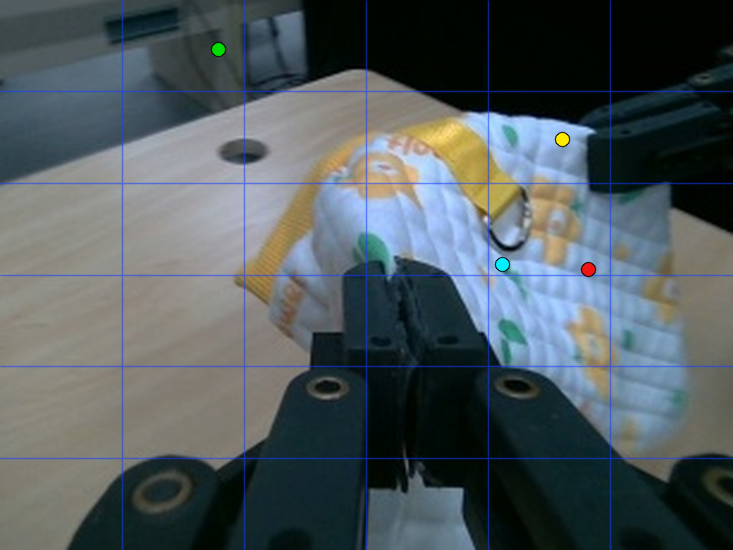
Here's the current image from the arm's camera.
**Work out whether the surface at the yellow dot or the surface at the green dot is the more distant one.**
the surface at the green dot

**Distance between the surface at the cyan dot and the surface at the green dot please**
about 158.3 cm

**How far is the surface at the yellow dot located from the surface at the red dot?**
about 4.6 cm

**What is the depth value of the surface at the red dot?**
about 18.5 cm

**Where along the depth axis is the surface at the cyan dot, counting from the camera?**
about 17.0 cm

